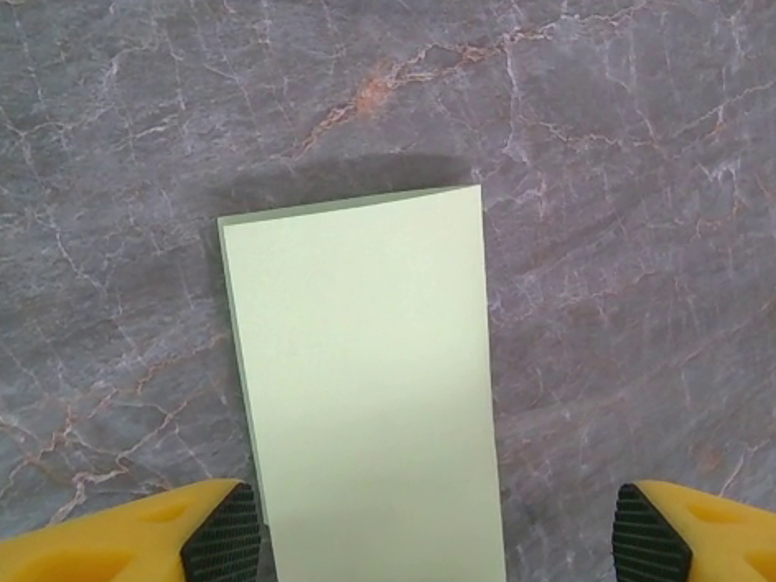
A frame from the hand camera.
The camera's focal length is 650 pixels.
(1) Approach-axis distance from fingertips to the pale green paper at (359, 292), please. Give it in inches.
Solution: 4.7 inches or so.
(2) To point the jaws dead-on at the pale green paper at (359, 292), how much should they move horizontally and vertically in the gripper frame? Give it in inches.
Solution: It's 1.0 inches to the left and 1.1 inches down.
